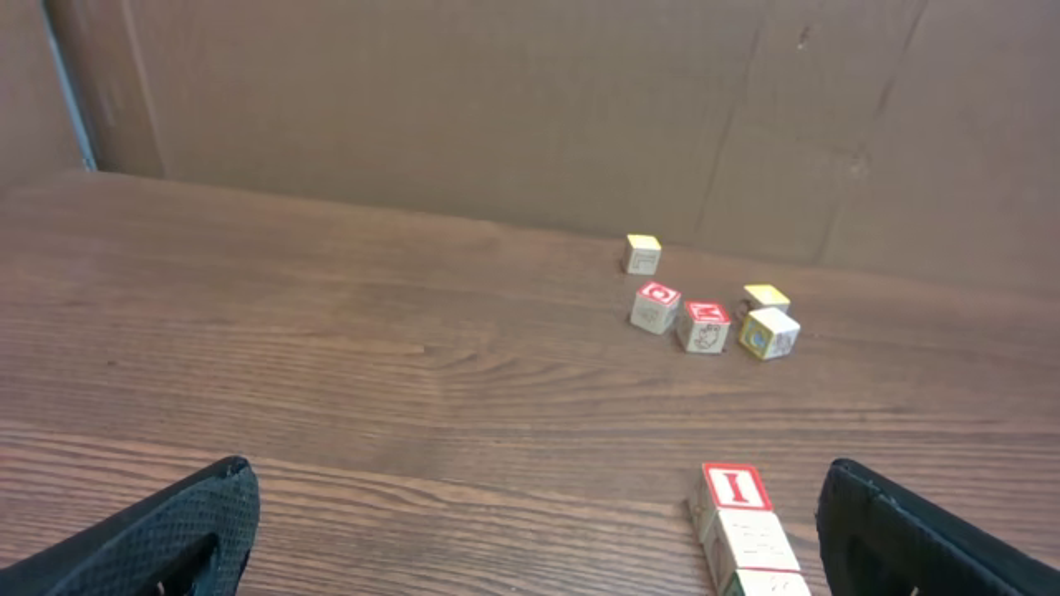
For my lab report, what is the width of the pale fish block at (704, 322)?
About 39 millimetres
